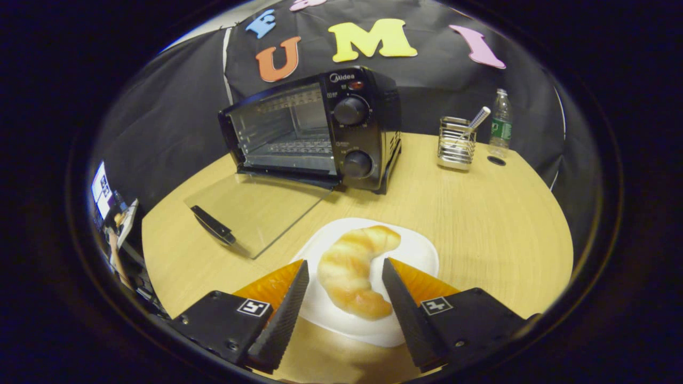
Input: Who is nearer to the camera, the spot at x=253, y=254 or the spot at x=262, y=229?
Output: the spot at x=253, y=254
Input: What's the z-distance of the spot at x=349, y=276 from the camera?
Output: 0.123 m
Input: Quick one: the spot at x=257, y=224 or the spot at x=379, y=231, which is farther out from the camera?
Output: the spot at x=257, y=224
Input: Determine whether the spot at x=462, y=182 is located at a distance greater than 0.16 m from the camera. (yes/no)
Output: yes
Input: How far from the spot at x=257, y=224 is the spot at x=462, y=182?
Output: 0.371 m
